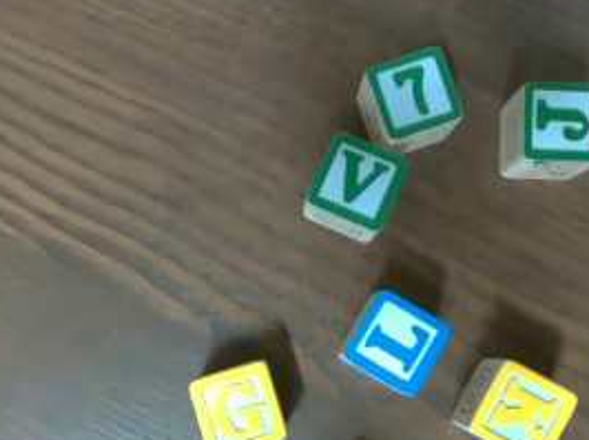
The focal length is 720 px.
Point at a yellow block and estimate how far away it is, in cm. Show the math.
Location: (235, 399)
Endpoints: (200, 421), (274, 399)
Size in pixels = sqrt((274 - 200)^2 + (421 - 399)^2) = 77 px
Physical size: about 2.9 cm
Distance from the camera = focal length * physical size / size in pixels = 720 * 2.9 / 77 = 27.1 cm
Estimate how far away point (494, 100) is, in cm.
29.8
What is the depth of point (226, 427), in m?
0.267
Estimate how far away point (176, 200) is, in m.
0.304
